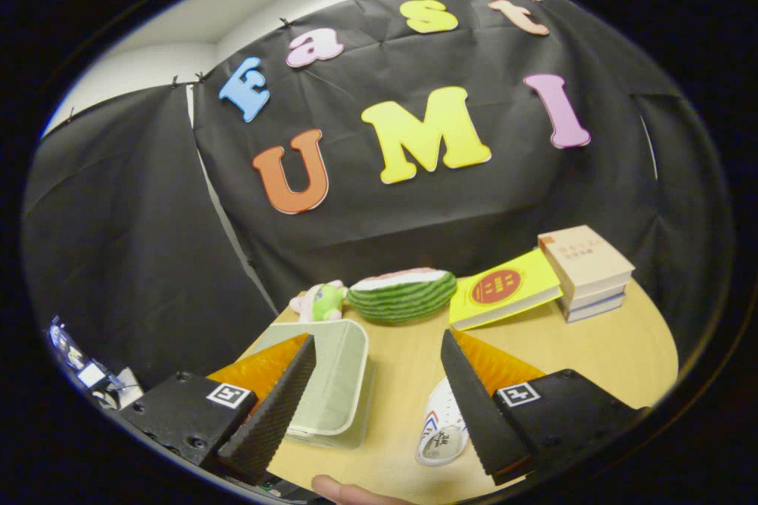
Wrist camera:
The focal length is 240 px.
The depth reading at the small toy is 66.7 cm.
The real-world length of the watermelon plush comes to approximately 28.6 cm.
